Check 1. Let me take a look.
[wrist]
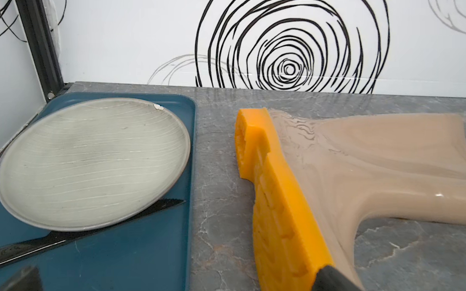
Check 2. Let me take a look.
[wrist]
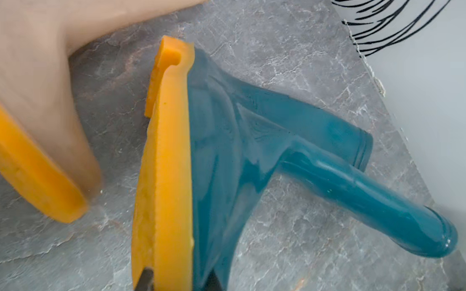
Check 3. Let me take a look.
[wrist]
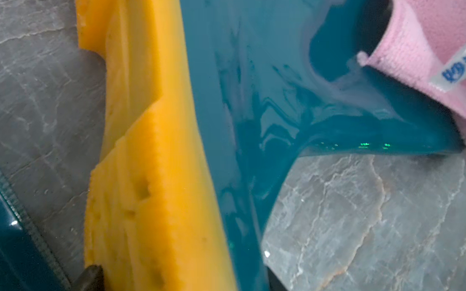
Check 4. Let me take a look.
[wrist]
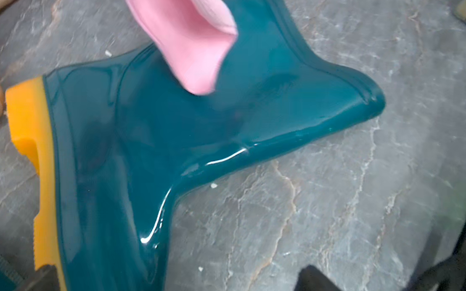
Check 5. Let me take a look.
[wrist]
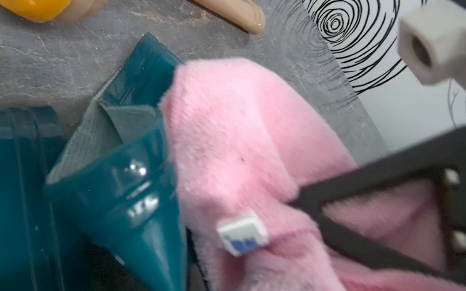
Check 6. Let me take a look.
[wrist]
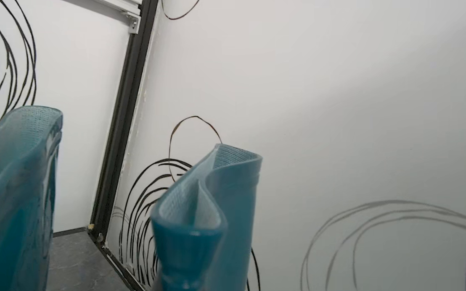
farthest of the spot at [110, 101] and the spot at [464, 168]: spot at [110, 101]
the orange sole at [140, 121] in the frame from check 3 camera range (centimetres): 6.9
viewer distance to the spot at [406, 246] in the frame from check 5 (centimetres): 13.4
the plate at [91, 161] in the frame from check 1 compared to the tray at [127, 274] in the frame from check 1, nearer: tray
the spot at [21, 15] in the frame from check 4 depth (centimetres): 26.5
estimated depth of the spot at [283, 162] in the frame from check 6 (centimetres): 36.5
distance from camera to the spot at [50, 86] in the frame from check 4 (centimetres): 18.4
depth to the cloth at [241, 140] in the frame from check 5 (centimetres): 13.6
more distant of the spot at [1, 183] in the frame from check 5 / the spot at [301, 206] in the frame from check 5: spot at [301, 206] in the frame from check 5
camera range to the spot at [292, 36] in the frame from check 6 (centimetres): 35.7
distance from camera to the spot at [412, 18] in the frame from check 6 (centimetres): 29.1
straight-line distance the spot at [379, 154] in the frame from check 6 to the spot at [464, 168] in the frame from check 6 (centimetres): 5.9
